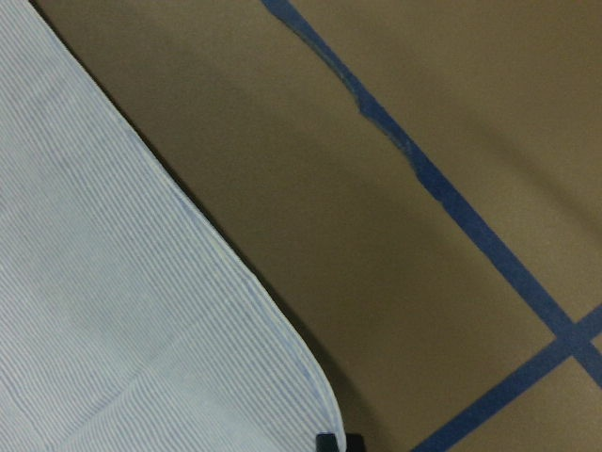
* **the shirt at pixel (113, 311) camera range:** 21.5 centimeters
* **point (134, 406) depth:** 21.2 centimeters
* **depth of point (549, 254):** 19.3 centimeters
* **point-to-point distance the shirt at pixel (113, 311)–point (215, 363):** 5.9 centimeters
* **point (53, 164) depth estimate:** 21.8 centimeters
